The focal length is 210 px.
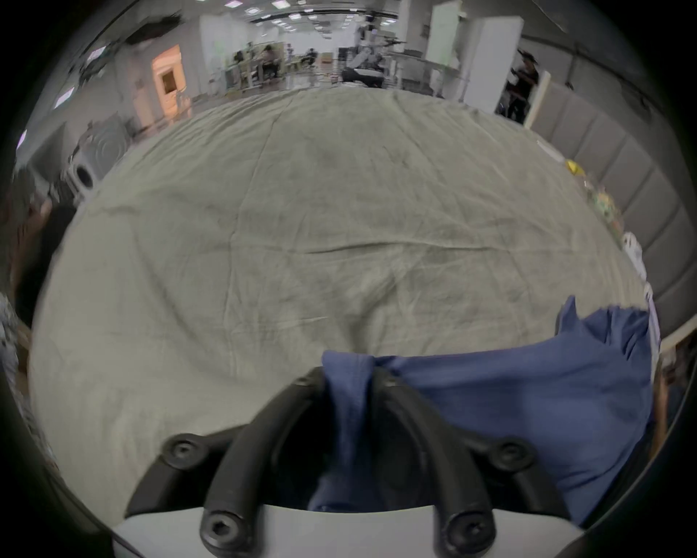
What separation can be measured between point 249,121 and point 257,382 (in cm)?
45.3

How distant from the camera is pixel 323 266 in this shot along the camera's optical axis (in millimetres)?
138

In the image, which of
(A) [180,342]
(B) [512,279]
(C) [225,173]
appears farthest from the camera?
(C) [225,173]

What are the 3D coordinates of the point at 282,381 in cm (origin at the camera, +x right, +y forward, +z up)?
(-3.7, 10.1, -5.6)

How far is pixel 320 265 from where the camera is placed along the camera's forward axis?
13.9 centimetres

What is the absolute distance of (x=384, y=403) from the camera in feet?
0.236

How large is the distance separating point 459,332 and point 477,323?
1.7cm

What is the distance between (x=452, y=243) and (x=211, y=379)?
0.198 m

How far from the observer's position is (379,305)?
12.6 cm

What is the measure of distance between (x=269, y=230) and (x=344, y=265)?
0.223ft

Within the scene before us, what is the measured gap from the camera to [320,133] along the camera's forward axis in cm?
25.0

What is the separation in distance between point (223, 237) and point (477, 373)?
21.0cm

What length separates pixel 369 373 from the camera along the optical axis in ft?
0.306

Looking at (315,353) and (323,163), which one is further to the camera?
(323,163)

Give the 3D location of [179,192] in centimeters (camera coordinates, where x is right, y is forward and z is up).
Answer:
(-21.3, 18.7, 11.0)

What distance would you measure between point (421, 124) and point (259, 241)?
0.367 m

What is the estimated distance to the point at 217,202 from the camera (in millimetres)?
173

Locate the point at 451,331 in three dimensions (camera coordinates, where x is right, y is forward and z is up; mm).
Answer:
(65, 118, -32)

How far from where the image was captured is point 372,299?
0.419 ft

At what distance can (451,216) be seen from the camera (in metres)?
0.170

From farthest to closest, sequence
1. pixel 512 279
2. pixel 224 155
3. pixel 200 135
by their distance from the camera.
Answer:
pixel 200 135 → pixel 224 155 → pixel 512 279

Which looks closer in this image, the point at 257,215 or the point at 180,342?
the point at 180,342

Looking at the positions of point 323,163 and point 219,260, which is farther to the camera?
point 323,163
